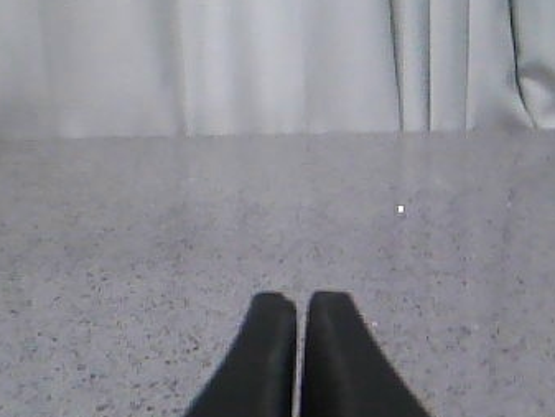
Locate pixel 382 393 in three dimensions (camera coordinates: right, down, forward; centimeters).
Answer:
(1.1, 1.9, 8.8)

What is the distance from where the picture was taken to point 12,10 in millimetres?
699

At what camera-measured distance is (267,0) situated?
0.70 metres

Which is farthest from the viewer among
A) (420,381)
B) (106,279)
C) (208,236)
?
(208,236)

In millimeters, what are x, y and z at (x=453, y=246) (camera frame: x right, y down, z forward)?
(102, 22, 472)

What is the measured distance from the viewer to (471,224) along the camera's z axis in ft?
1.64

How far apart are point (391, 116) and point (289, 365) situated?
2.117 ft

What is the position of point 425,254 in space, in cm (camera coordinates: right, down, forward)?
(8.4, 2.6, 46.4)

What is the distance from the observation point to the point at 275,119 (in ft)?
2.40

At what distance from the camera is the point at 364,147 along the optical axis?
0.68 metres

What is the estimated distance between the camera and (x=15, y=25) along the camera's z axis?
2.311 ft

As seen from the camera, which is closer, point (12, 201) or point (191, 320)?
point (191, 320)

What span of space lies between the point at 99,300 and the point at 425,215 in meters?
0.21

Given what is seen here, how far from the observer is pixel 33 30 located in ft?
2.31

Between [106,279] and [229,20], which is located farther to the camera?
[229,20]

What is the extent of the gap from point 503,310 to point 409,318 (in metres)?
0.05

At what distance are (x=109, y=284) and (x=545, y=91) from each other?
44.7 centimetres

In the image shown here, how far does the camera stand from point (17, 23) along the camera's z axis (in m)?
0.70

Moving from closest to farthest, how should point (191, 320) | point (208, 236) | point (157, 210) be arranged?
1. point (191, 320)
2. point (208, 236)
3. point (157, 210)

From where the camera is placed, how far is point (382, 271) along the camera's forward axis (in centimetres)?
44.5

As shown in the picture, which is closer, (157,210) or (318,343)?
(318,343)

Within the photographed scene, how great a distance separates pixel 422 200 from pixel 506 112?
8.15 inches

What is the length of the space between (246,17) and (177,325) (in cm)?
38.0
